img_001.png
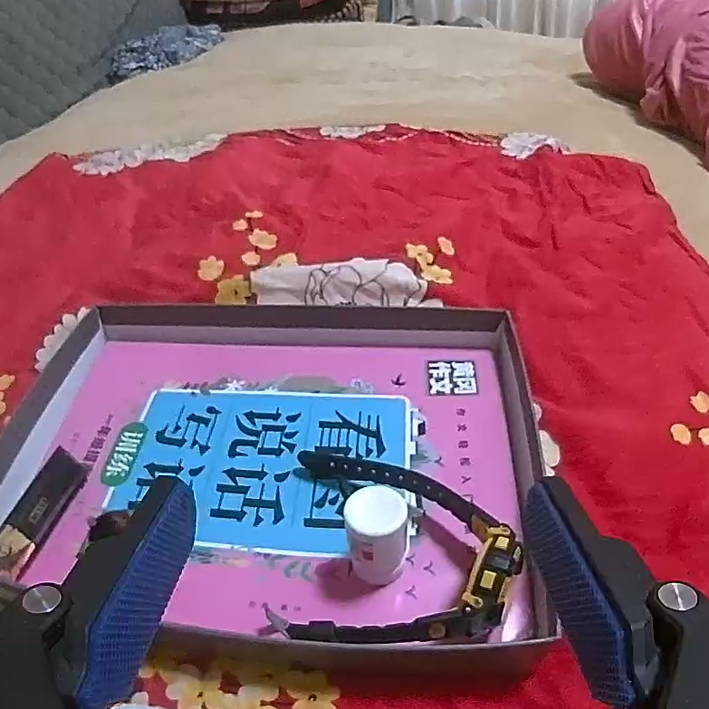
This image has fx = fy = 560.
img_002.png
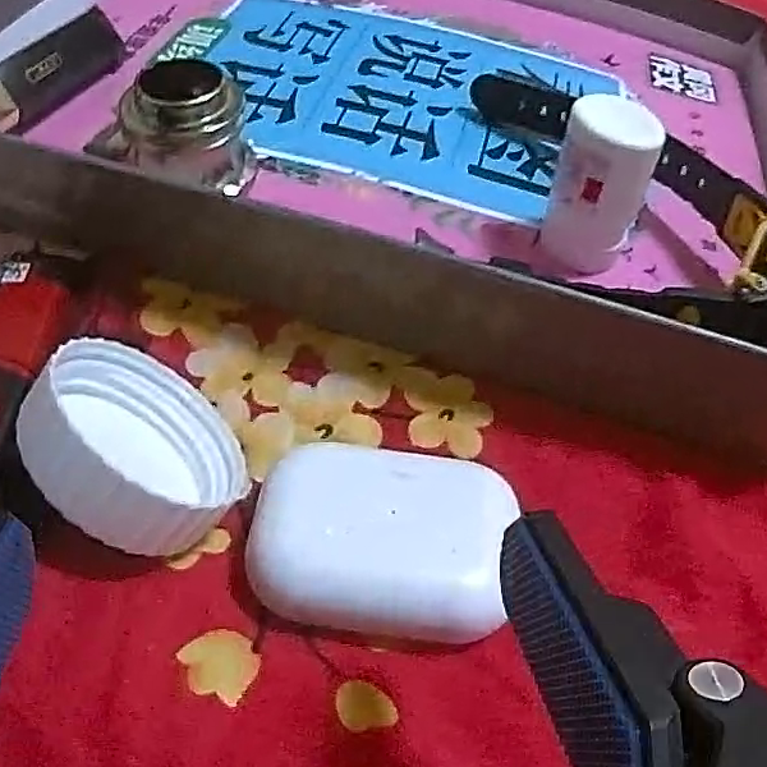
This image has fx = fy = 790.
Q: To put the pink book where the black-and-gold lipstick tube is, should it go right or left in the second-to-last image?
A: left
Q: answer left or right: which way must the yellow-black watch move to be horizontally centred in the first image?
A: left
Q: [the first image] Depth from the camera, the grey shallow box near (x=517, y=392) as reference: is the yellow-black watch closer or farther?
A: closer
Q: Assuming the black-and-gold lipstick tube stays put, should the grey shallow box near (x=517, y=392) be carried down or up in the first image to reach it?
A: down
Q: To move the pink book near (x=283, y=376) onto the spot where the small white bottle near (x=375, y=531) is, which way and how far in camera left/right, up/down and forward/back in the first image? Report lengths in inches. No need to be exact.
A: 2 in to the right, then 2 in down, then 6 in back
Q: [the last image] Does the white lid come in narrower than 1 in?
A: no
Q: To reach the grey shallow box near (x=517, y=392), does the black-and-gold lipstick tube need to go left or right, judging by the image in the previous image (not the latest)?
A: right
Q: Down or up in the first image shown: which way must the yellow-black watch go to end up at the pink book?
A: up
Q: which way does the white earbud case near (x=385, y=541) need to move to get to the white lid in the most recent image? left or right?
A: left
